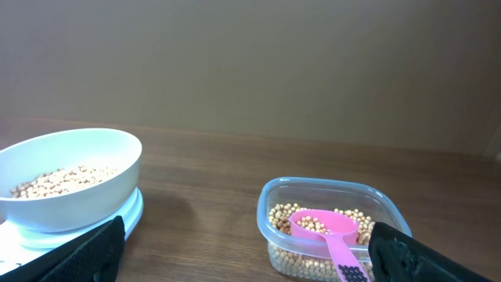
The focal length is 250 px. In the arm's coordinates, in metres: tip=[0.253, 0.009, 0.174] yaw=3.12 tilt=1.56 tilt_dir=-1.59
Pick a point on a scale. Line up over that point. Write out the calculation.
Scale: at (25, 244)
Spot straight below the gripper: below the picture
Offset right in the picture ≈ -0.232 m
Offset up in the picture ≈ 0.124 m
Picture right, in the arm's axes = (cos(yaw), sin(yaw)) = (cos(3.12), sin(3.12)) = (-1.000, 0.022)
Picture up, in the arm's axes = (-sin(yaw), cos(yaw)) = (-0.022, -1.000)
Move = offset right · picture right + offset up · picture up = -0.232 · (-1.000, 0.022) + 0.124 · (-0.022, -1.000) = (0.229, -0.129) m
Goal = tip + move = (0.253, 0.009) + (0.229, -0.129) = (0.482, -0.120) m
Length of the move = √(0.229² + (-0.129)²) = 0.263 m
Already lined up (within 0.02 m)? 0.263 ≥ 0.02, so no
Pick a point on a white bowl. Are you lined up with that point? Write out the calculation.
White bowl: at (96, 147)
Spot straight below the gripper: below the picture
Offset right in the picture ≈ -0.222 m
Offset up in the picture ≈ 0.262 m
Picture right, in the arm's axes = (cos(yaw), sin(yaw)) = (cos(3.12), sin(3.12)) = (-1.000, 0.022)
Picture up, in the arm's axes = (-sin(yaw), cos(yaw)) = (-0.022, -1.000)
Move = offset right · picture right + offset up · picture up = -0.222 · (-1.000, 0.022) + 0.262 · (-0.022, -1.000) = (0.216, -0.267) m
Goal = tip + move = (0.253, 0.009) + (0.216, -0.267) = (0.469, -0.258) m
Length of the move = √(0.216² + (-0.267)²) = 0.343 m
Lined up (within 0.02 m)? 0.343 ≥ 0.02, so no
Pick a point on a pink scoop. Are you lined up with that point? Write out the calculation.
Pink scoop: at (341, 225)
Spot straight below the gripper: below the picture
Offset right in the picture ≈ 0.119 m
Offset up in the picture ≈ 0.162 m
Picture right, in the arm's axes = (cos(yaw), sin(yaw)) = (cos(3.12), sin(3.12)) = (-1.000, 0.022)
Picture up, in the arm's axes = (-sin(yaw), cos(yaw)) = (-0.022, -1.000)
Move = offset right · picture right + offset up · picture up = 0.119 · (-1.000, 0.022) + 0.162 · (-0.022, -1.000) = (-0.123, -0.159) m
Goal = tip + move = (0.253, 0.009) + (-0.123, -0.159) = (0.130, -0.150) m
Length of the move = √((-0.123)² + (-0.159)²) = 0.201 m
Lined up (within 0.02 m)? 0.201 ≥ 0.02, so no
